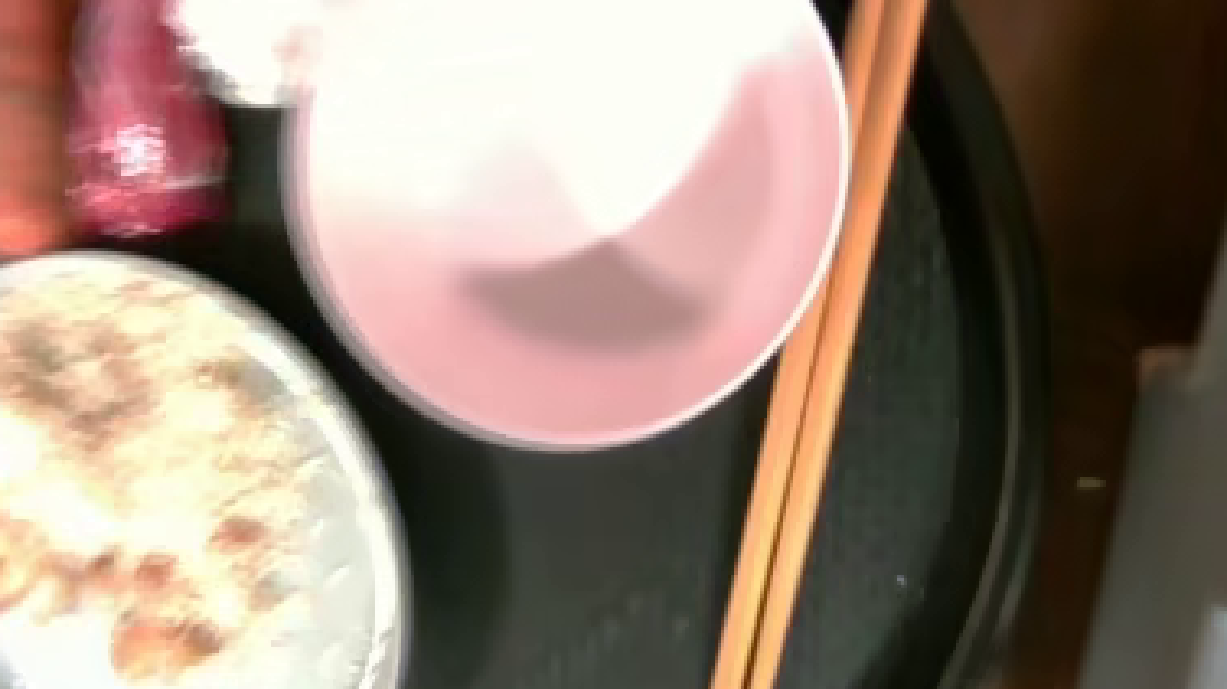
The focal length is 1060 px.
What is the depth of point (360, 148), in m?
0.247
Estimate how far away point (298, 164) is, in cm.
23.8
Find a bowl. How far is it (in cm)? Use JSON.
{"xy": [566, 155], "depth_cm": 27.0}
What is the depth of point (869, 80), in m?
0.225
